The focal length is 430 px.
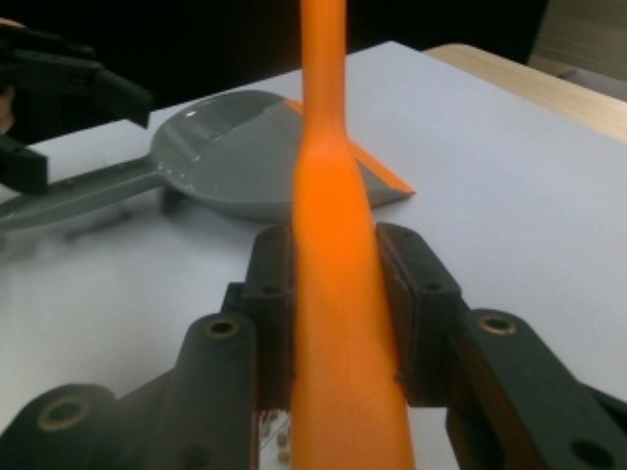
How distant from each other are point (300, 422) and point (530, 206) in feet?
0.818

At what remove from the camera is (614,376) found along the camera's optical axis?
0.618 feet

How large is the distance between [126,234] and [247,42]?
63.7 centimetres

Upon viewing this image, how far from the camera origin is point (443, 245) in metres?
0.256

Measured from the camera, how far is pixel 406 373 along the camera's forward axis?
0.262ft

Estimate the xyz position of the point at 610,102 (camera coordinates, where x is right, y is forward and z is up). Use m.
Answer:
(0.277, 0.406, 0.124)

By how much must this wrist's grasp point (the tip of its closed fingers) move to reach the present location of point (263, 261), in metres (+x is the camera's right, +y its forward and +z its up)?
(-0.015, -0.024, 0.003)

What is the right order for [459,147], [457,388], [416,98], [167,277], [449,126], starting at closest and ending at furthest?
[457,388]
[167,277]
[459,147]
[449,126]
[416,98]

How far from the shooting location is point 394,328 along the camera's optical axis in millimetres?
86

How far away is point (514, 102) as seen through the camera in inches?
14.89

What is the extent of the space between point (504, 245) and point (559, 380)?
21.0 centimetres

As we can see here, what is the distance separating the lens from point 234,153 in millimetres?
346

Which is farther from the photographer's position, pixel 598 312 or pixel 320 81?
pixel 598 312

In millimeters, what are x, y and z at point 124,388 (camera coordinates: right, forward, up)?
(-90, 199, -74)

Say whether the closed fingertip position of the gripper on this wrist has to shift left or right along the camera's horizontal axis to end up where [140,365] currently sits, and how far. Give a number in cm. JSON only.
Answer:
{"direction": "left", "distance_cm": 9.1}

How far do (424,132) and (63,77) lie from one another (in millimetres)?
264

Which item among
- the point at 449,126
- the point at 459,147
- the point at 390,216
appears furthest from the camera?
the point at 449,126

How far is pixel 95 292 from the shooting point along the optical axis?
0.808 feet

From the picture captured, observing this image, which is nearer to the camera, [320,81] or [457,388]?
[457,388]

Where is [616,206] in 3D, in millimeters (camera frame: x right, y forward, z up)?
(187, 269, 18)

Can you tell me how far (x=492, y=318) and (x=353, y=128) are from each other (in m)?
0.314

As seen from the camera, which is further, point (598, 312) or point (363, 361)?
point (598, 312)

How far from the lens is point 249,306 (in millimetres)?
76

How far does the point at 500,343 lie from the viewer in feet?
0.216

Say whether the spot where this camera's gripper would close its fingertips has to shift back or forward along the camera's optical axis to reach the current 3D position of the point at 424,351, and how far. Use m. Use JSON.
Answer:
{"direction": "back", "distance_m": 0.035}

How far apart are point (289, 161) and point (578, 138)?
8.70 inches

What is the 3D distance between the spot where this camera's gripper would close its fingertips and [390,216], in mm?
173
